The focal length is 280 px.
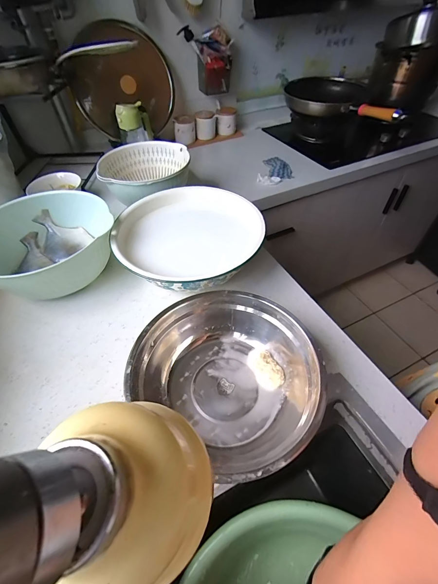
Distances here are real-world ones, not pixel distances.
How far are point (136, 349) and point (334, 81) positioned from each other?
137.4cm

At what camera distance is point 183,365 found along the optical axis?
0.443m

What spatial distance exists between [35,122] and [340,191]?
1.050m

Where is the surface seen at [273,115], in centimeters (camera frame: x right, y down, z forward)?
(24.8, -80.3, 128.1)

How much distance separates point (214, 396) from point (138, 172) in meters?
0.673

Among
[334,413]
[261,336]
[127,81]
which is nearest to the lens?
[334,413]

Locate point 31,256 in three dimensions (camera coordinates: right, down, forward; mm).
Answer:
(-389, -74, 586)

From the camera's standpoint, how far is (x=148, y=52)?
0.899 m

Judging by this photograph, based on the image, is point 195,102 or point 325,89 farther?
point 325,89

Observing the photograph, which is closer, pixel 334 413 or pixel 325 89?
pixel 334 413

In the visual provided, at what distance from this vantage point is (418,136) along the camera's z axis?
111.2 cm

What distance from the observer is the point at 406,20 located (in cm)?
99.3

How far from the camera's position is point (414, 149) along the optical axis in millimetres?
1061

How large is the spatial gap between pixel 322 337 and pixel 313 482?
0.869ft

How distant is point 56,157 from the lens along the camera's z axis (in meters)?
0.965

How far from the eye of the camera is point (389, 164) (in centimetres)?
104.2

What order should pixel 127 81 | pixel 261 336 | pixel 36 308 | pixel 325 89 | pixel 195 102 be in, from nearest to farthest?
pixel 261 336 < pixel 36 308 < pixel 127 81 < pixel 195 102 < pixel 325 89

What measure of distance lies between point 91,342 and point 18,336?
0.134m

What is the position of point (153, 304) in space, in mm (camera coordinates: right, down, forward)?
(-123, 23, 526)

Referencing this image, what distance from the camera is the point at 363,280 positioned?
5.318ft

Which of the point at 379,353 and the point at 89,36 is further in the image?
the point at 379,353

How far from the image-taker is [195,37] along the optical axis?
91.9cm

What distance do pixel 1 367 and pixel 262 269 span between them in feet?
1.580
